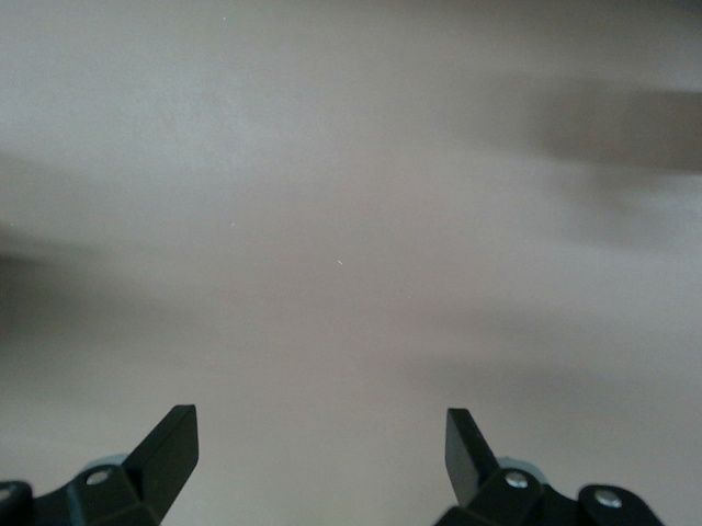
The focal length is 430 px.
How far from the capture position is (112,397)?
0.61 metres

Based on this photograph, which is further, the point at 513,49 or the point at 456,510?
the point at 513,49

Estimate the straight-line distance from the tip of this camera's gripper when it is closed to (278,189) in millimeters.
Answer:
426

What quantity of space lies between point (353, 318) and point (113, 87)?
0.43m

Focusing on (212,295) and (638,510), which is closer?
(638,510)

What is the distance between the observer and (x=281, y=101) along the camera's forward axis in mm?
532

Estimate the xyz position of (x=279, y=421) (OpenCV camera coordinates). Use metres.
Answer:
(-0.106, 0.224, 0.603)

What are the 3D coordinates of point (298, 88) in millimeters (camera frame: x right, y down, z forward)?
(-69, -221, 528)

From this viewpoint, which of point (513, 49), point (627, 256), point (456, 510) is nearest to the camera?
point (456, 510)

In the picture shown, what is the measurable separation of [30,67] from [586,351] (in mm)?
816

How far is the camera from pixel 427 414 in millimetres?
592

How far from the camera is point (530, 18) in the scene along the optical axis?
0.50 m

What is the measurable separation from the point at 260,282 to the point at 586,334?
441mm

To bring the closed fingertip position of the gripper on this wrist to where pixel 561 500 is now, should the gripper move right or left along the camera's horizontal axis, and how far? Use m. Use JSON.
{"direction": "right", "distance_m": 0.062}

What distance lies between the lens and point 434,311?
0.57m

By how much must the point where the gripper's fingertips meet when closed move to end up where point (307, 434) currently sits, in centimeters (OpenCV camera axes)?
(-5.5, 18.3, 44.1)

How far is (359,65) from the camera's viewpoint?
20.51 inches

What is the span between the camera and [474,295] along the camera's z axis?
0.56m

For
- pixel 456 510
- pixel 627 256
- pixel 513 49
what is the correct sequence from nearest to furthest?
1. pixel 456 510
2. pixel 513 49
3. pixel 627 256

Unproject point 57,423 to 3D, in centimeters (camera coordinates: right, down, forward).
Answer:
(-43.7, 23.5, 62.0)

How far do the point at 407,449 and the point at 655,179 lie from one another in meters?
0.48

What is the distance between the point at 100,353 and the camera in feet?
1.96

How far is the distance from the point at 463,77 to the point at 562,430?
19.35 inches

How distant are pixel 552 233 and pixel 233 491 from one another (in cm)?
58.1

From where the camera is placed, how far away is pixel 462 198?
541 millimetres

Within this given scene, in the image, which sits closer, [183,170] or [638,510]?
[638,510]

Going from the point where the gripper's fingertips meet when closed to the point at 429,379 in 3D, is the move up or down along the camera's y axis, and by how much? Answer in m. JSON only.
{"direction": "down", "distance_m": 0.099}
